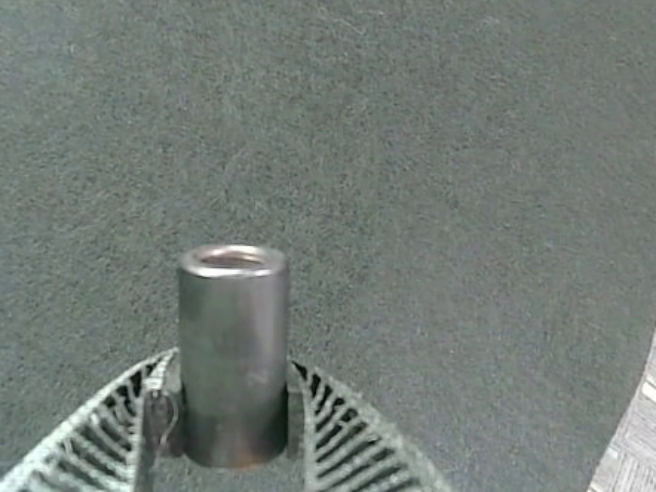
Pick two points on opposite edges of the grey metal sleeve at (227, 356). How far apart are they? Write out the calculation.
Real size ≈ 2.0 cm
Opposite edges: (178, 354), (287, 360)
Size in pixels = √((287 − 178)² + (360 − 354)²) = 109 px
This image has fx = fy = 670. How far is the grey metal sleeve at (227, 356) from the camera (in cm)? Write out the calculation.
Depth = focal length × real size ÷ size in pixels = 670 × 2.0 ÷ 109 = 12.3 cm
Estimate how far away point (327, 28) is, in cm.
26.0
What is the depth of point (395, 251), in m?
0.225
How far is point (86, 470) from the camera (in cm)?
9.6
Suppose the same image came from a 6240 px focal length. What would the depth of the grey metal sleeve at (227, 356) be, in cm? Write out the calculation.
Depth = focal length × real size ÷ size in pixels = 6240 × 2.0 ÷ 109 = 114.5 cm
